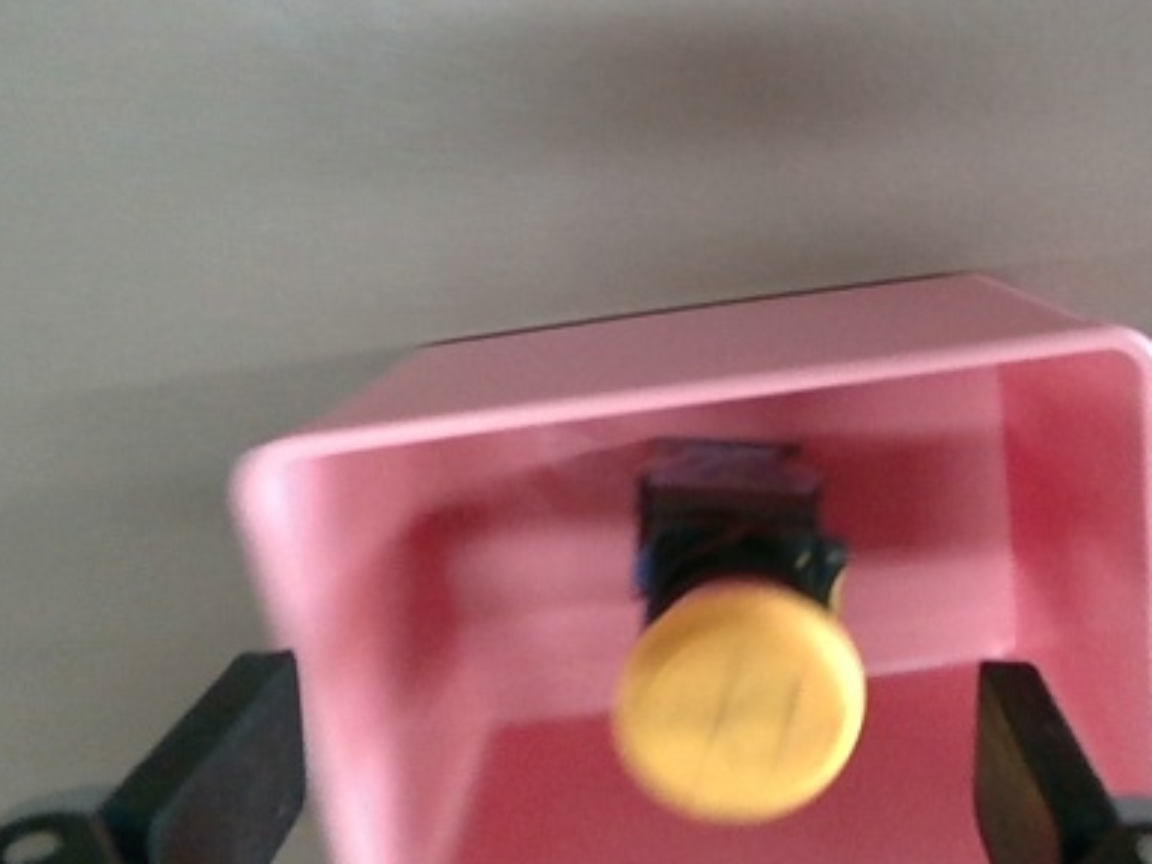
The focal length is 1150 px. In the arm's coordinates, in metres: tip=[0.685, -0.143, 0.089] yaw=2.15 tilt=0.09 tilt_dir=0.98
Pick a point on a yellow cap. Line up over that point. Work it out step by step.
Yellow cap: pixel (740, 696)
Where the gripper would land: (652, 625)
Error right in the picture ≈ 0.013 m
Error up in the picture ≈ -0.007 m
Picture right, in the arm's axes = (cos(yaw), sin(yaw)) = (cos(2.15), sin(2.15)) = (-0.547, 0.837)
Picture up, in the arm's axes = (-sin(yaw), cos(yaw)) = (-0.837, -0.547)
Move = error right * picture right + error up * picture up = 0.013 * (-0.547, 0.837) + (-0.007) * (-0.837, -0.547) = (-0.001, 0.015) m
Target = tip + move = (0.685, -0.143) + (-0.001, 0.015) = (0.684, -0.128) m
Distance to move = sqrt((-0.001)^2 + 0.015^2) = 0.015 m
Already lined up (within 0.02 m)? 0.015 < 0.02, so yes
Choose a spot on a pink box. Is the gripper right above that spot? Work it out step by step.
Pink box: pixel (1076, 449)
Where the gripper would land: (652, 625)
Error right in the picture ≈ 0.081 m
Error up in the picture ≈ 0.013 m
Picture right, in the arm's axes = (cos(yaw), sin(yaw)) = (cos(2.15), sin(2.15)) = (-0.547, 0.837)
Picture up, in the arm's axes = (-sin(yaw), cos(yaw)) = (-0.837, -0.547)
Move = error right * picture right + error up * picture up = 0.081 * (-0.547, 0.837) + 0.013 * (-0.837, -0.547) = (-0.055, 0.061) m
Target = tip + move = (0.685, -0.143) + (-0.055, 0.061) = (0.630, -0.082) m
Distance to move = sqrt((-0.055)^2 + 0.061^2) = 0.082 m
Lined up (within 0.02 m)? 0.082 >= 0.02, so no
